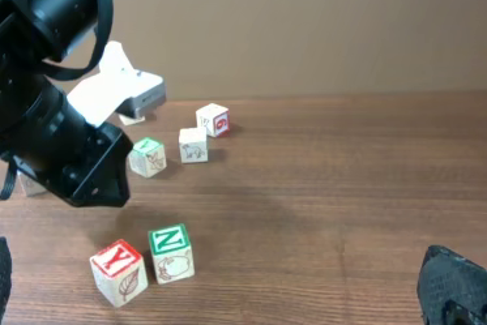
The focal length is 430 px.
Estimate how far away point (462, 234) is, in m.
0.354
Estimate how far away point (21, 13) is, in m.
0.268
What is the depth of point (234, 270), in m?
0.337
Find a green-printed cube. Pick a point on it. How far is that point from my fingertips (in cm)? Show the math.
Where the fingertips would meet: at (214, 266), depth ≈ 9.5 cm
Green-printed cube: at (171, 248), depth ≈ 32.3 cm
Forward = object depth − fingertip depth = 32.3 − 9.5 = 22.8 cm
Right of the fingertips ≈ -3.3 cm
Down from the fingertips ≈ 7.1 cm
Total distance = √(forward² + right² + down²) = √(22.8² + (-3.3)² + 7.1²) = 24.1 cm
